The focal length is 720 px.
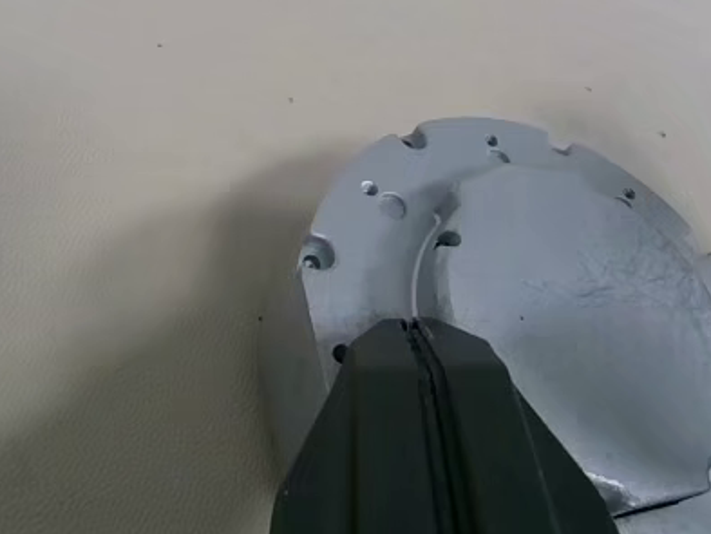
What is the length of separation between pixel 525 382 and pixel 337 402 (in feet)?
0.14

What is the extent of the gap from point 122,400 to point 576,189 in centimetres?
9.0

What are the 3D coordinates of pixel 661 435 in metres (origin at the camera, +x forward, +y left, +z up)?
(0.112, -0.048, -0.027)

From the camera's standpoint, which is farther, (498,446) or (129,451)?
(129,451)

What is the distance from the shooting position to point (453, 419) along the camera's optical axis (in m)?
0.07

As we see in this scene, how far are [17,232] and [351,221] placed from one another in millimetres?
58

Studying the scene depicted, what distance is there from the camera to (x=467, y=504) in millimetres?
61

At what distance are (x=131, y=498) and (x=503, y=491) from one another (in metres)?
0.07

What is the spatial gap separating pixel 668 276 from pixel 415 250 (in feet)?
0.17

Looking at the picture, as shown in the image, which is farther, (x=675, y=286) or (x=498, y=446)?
(x=675, y=286)

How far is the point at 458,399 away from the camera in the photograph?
0.231ft

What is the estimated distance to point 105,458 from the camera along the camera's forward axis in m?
0.11

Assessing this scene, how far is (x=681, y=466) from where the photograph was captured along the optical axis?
111 millimetres

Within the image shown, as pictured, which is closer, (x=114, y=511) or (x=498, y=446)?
(x=498, y=446)

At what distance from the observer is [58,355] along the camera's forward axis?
4.55 inches

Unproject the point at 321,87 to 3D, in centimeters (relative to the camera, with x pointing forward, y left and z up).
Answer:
(18.1, 0.9, 4.5)

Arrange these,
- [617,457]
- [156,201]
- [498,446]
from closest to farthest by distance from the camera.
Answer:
[498,446]
[617,457]
[156,201]

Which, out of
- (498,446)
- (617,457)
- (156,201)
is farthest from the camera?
(156,201)

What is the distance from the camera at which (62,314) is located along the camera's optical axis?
4.70 inches

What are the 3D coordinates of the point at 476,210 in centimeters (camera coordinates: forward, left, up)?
(12.2, -2.1, 0.9)

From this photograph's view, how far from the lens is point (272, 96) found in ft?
0.56

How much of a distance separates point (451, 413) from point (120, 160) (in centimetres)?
9.7

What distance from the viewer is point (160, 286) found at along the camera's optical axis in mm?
132
